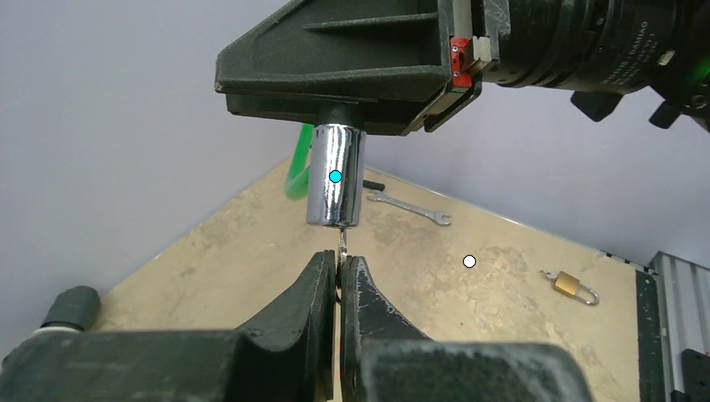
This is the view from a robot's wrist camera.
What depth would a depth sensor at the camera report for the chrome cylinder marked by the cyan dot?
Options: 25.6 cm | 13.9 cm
13.9 cm

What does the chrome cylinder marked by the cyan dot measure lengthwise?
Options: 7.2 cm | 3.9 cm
3.9 cm

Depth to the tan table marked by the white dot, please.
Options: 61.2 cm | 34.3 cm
61.2 cm

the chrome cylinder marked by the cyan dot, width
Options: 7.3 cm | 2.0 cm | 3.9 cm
2.0 cm

